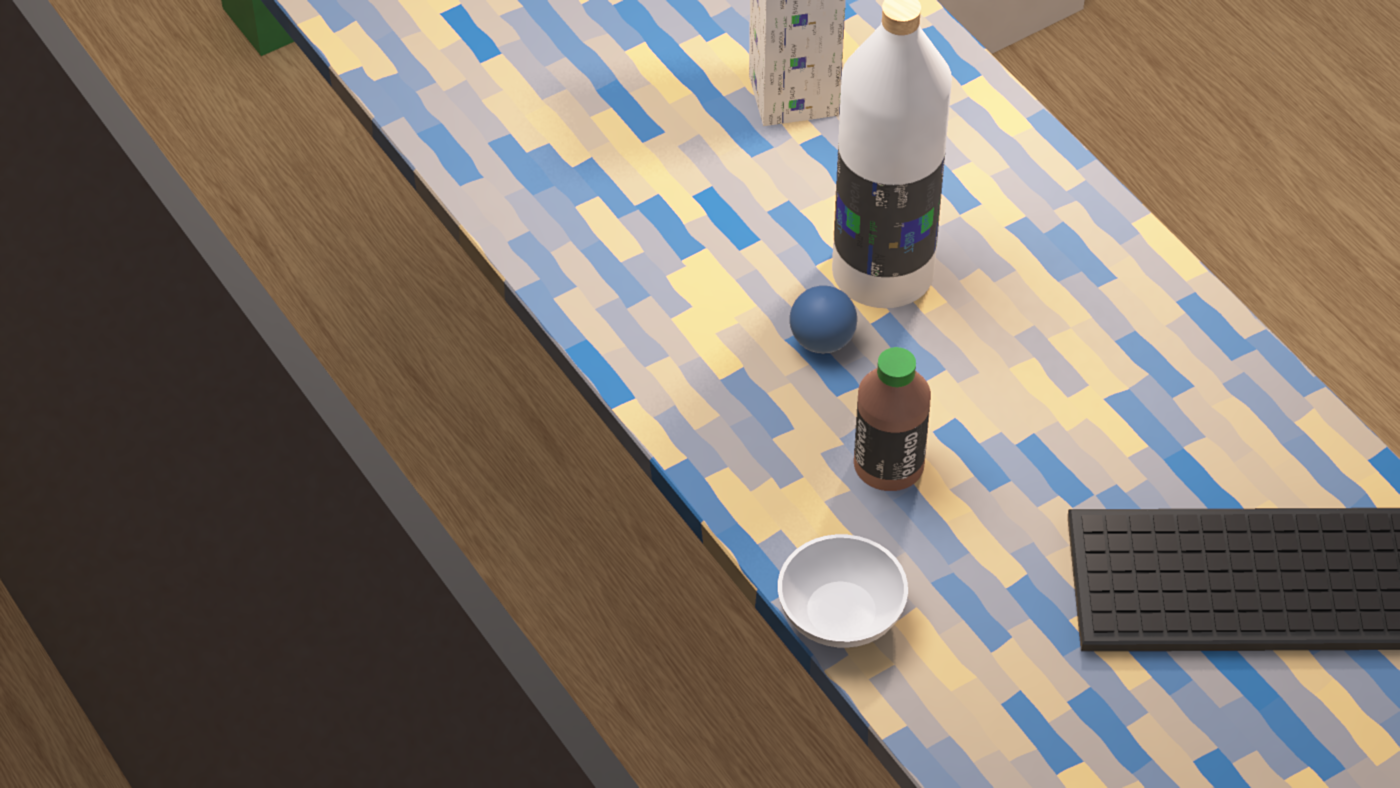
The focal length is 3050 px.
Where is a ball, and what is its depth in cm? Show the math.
Location: (823, 319)
Endpoints: (789, 319), (856, 319)
Apparent size = 856 - 789 = 67 px
Real size: about 5.5 cm
Distance = focal length * real size / apparent size = 3050 * 5.5 / 67 = 250.4 cm
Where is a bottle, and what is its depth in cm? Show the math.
Location: (890, 162)
Endpoints: (838, 150), (944, 156)
Apparent size = sqrt((944 - 838)^2 + (156 - 150)^2) = 106 px
Real size: about 8.6 cm
Distance = focal length * real size / apparent size = 3050 * 8.6 / 106 = 247.5 cm
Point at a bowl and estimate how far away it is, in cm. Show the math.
Location: (842, 590)
Endpoints: (778, 591), (907, 591)
Apparent size = 907 - 778 = 129 px
Real size: about 10.1 cm
Distance = focal length * real size / apparent size = 3050 * 10.1 / 129 = 238.8 cm
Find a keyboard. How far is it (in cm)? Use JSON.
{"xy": [1236, 579], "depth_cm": 239.2}
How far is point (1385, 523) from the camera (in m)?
2.426
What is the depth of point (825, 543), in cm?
239.8
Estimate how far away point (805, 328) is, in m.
2.521
